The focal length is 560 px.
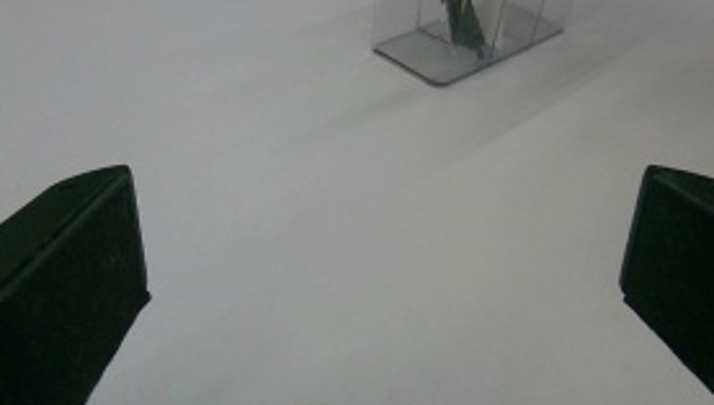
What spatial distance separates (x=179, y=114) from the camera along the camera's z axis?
289mm

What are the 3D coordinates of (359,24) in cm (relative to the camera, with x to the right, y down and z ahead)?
(0.1, -11.8, 37.5)

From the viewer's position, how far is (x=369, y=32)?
367 millimetres

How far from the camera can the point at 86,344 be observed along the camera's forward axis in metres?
0.073

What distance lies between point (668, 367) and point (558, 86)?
0.183 metres

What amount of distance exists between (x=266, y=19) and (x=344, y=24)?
5.2 centimetres

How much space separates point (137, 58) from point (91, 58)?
2.7 centimetres

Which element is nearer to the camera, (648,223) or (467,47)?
(648,223)

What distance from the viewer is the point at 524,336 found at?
19.8 cm

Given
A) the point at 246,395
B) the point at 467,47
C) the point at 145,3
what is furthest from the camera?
the point at 145,3

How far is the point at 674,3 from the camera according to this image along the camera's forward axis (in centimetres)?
42.3

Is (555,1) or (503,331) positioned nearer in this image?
(503,331)

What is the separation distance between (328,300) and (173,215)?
0.257ft

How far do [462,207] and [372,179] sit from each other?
1.69 inches

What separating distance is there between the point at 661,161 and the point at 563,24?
13.5 cm

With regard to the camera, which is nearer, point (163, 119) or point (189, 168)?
point (189, 168)

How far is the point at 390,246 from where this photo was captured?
0.228m

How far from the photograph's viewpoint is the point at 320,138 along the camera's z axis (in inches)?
11.01

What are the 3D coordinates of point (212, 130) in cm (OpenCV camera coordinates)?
(-7.2, -3.6, 28.0)

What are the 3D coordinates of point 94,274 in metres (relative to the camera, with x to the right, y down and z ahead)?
(-0.036, 0.010, 0.074)

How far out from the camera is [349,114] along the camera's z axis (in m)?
0.296

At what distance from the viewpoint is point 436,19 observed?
0.303 metres

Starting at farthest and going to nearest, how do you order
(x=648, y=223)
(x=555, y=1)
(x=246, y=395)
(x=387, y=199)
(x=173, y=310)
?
1. (x=555, y=1)
2. (x=387, y=199)
3. (x=173, y=310)
4. (x=246, y=395)
5. (x=648, y=223)
